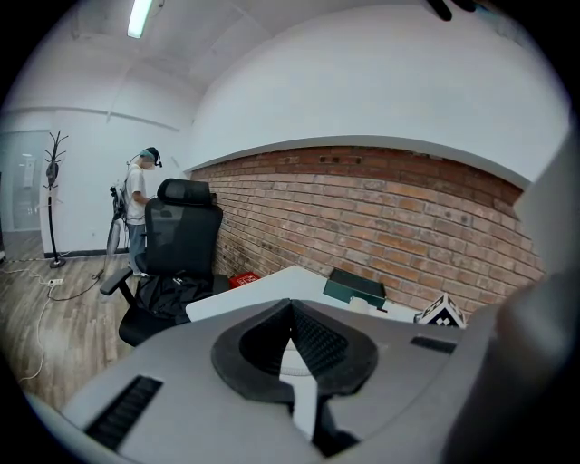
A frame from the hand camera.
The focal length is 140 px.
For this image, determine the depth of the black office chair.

From the lens, the black office chair is about 30.2in away.

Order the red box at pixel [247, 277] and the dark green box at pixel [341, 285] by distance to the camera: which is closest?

Checking the red box at pixel [247, 277] against the dark green box at pixel [341, 285], the one with less depth is the dark green box.

